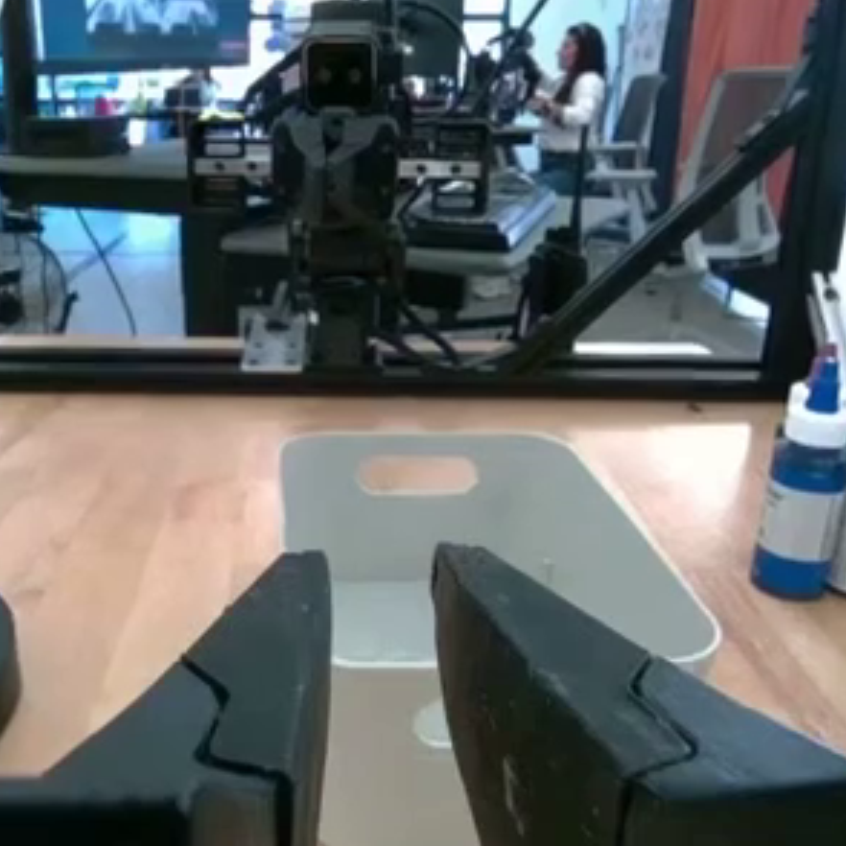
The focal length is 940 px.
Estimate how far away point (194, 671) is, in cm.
7.4
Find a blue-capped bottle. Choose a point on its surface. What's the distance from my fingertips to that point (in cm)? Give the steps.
Where the fingertips would meet: pixel (373, 570), depth ≈ 11.0 cm
Blue-capped bottle: pixel (807, 487), depth ≈ 43.1 cm
Ahead = object depth - fingertip depth = 43.1 - 11.0 = 32.1 cm
Right of the fingertips ≈ 23.2 cm
Down from the fingertips ≈ 1.8 cm
Total distance = sqrt(ahead^2 + right^2 + down^2) = sqrt(32.1^2 + 23.2^2 + 1.8^2) = 39.6 cm
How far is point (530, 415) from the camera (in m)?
0.702
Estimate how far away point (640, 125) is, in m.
3.305
